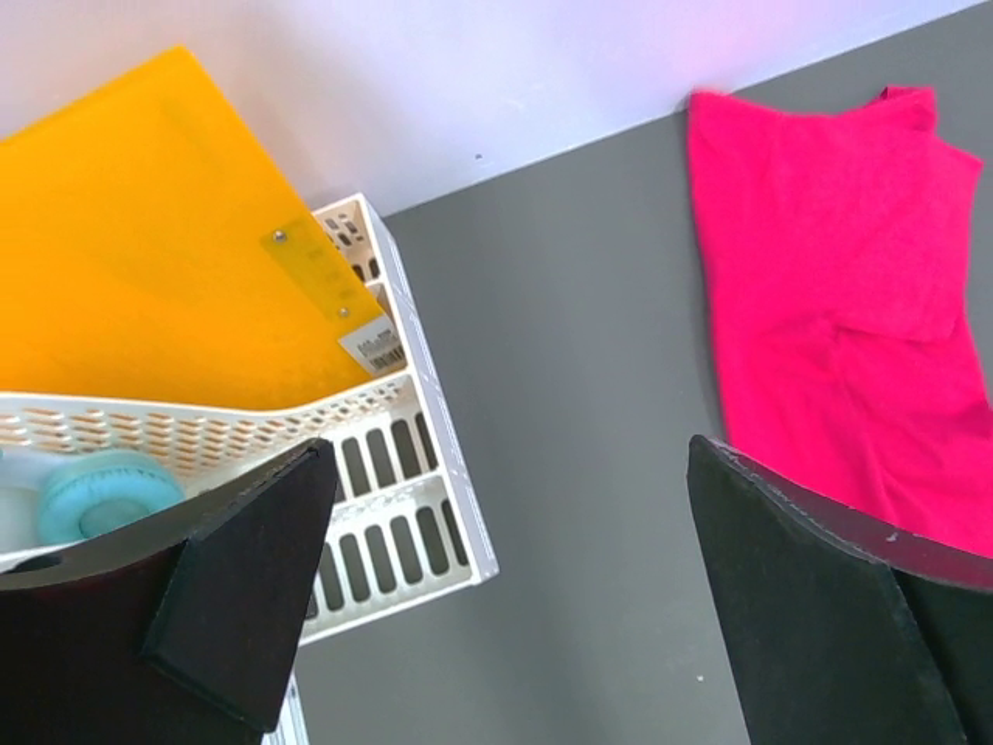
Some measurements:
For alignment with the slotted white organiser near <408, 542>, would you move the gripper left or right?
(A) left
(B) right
A
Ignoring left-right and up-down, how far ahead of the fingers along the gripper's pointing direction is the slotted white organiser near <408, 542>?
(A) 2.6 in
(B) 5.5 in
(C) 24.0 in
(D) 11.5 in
B
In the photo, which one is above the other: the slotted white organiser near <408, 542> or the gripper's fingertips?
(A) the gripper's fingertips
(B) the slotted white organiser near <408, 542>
A
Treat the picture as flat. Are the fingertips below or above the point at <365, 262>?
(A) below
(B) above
A
